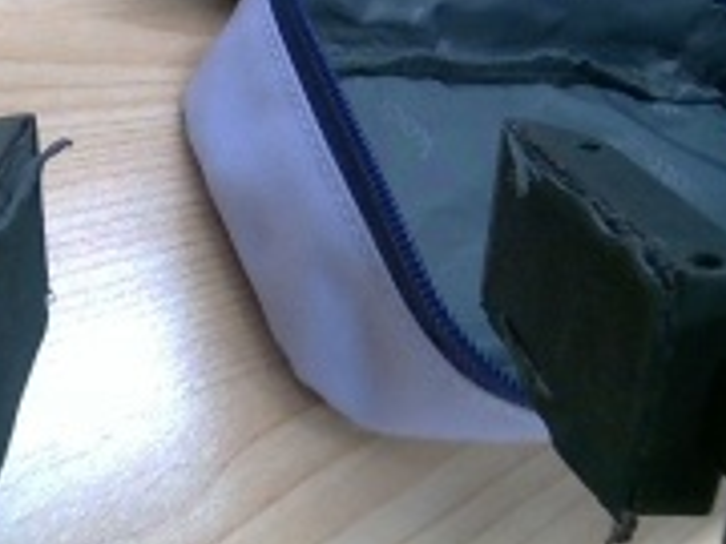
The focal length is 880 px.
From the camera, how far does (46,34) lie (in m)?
0.192

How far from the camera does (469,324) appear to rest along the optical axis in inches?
7.73

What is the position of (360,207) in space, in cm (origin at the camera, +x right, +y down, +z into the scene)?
(-0.1, -1.2, 15.7)

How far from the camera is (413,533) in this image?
178 millimetres

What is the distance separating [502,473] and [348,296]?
6.0cm

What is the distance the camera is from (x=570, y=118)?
25.6cm

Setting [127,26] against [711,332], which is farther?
[127,26]

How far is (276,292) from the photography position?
17.3cm

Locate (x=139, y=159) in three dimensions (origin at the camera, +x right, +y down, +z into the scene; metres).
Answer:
(-0.050, -0.025, 0.188)

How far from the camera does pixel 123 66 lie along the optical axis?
0.198m

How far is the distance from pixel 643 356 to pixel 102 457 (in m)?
0.104

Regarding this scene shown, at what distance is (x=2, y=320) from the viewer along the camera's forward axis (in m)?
0.085

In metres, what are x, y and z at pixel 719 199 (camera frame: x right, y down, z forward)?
(0.099, -0.021, 0.267)

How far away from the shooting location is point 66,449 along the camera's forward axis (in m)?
0.150

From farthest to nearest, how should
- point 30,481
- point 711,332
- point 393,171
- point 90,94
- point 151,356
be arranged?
point 393,171 → point 90,94 → point 151,356 → point 30,481 → point 711,332

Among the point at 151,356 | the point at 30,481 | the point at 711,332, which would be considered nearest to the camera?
the point at 711,332

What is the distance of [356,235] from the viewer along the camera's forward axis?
157 mm

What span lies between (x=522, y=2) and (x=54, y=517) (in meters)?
0.193

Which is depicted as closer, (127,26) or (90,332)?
(90,332)

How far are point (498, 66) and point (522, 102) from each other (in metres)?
0.012

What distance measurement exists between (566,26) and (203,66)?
0.414 ft
